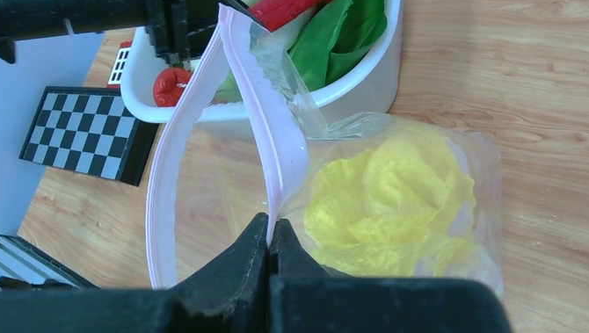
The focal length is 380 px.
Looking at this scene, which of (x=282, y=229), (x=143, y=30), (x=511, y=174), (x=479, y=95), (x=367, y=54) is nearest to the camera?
(x=282, y=229)

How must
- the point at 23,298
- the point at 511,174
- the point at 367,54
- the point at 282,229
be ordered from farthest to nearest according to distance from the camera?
the point at 511,174 → the point at 367,54 → the point at 282,229 → the point at 23,298

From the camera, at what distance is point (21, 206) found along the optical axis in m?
0.775

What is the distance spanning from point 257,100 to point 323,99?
198 mm

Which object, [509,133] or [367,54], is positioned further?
[509,133]

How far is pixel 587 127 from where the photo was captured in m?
0.375

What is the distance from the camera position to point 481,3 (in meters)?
0.463

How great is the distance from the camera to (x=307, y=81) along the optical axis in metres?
0.381

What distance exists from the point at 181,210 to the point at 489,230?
1.343 ft

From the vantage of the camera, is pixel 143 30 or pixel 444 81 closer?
pixel 444 81

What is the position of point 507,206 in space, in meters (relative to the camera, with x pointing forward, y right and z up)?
(0.383, 0.216, -0.040)

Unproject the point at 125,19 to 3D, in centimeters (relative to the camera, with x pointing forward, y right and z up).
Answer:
(27.4, -12.4, 10.7)

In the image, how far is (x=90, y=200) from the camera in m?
0.660

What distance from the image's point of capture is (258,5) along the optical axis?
35.6 centimetres

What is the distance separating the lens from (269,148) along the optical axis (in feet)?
0.454

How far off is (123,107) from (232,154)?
231 mm

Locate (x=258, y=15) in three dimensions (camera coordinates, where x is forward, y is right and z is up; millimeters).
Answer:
(350, -33, 139)

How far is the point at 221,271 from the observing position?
0.089m

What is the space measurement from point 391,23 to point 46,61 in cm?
73.2

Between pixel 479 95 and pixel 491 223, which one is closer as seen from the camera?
pixel 491 223

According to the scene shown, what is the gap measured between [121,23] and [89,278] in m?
0.487

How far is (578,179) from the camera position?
365 mm

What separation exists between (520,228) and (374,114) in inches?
7.49
